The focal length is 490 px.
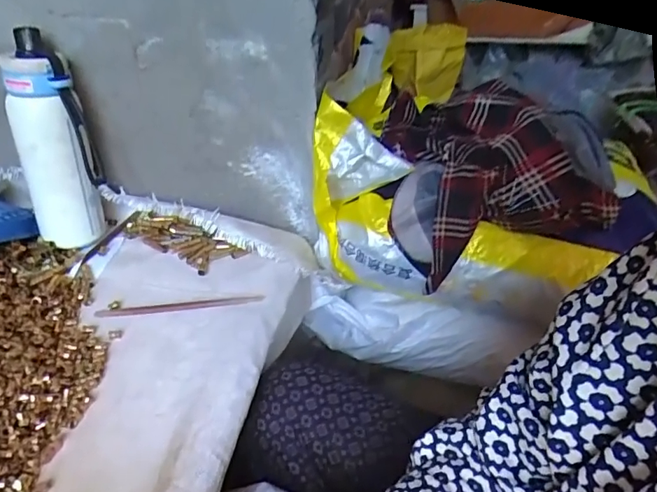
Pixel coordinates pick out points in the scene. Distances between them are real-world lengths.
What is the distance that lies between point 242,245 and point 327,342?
0.212 meters

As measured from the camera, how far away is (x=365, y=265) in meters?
0.613

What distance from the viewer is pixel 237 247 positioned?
59.8 centimetres

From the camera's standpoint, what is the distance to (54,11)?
0.481 meters

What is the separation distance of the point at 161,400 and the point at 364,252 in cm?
28.4

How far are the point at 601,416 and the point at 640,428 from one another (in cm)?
2.8

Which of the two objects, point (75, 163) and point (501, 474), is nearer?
point (501, 474)

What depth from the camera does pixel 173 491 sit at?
37.4 cm

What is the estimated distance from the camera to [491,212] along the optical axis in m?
0.549

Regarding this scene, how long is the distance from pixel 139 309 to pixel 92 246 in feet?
0.449

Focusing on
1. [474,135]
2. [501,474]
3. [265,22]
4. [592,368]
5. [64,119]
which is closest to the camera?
[592,368]

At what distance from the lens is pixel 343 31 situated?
73.5 centimetres

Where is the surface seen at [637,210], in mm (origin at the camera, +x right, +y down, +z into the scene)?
(365, -43, 583)

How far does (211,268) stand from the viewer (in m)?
0.585

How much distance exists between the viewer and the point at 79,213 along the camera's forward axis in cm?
57.8

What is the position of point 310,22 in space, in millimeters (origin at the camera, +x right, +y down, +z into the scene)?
(-20, -248, 544)

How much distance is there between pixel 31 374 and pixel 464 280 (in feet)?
1.471

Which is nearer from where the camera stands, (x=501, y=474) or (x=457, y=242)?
(x=501, y=474)

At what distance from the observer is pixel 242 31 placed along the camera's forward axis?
46.2 cm

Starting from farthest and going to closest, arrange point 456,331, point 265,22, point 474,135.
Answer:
point 456,331, point 474,135, point 265,22

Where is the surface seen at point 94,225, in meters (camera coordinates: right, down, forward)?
(-0.284, -0.025, 0.598)

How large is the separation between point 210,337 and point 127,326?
0.317 ft
